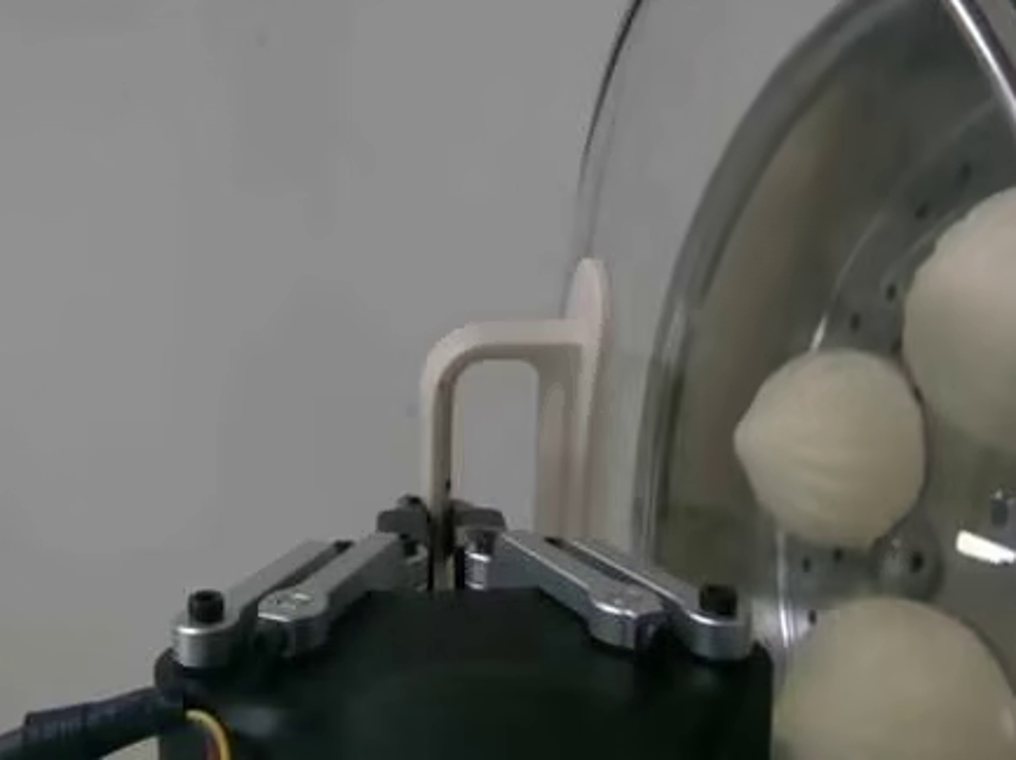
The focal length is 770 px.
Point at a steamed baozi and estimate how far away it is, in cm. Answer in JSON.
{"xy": [829, 446], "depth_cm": 28.3}
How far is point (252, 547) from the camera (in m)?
0.572
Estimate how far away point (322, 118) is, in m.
0.506
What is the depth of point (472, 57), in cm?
49.2
